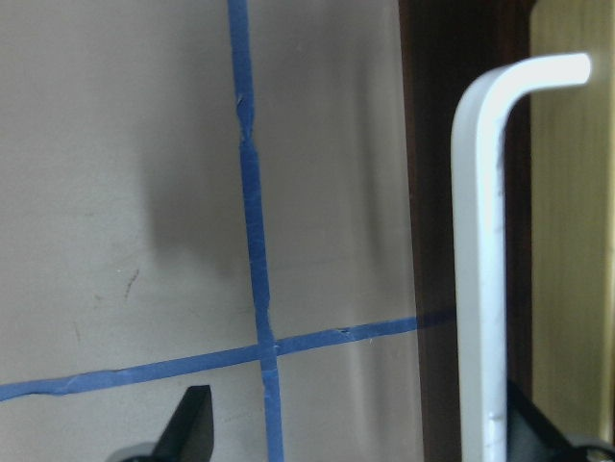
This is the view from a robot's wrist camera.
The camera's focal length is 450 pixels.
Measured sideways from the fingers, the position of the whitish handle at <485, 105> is 1.4 inches right.
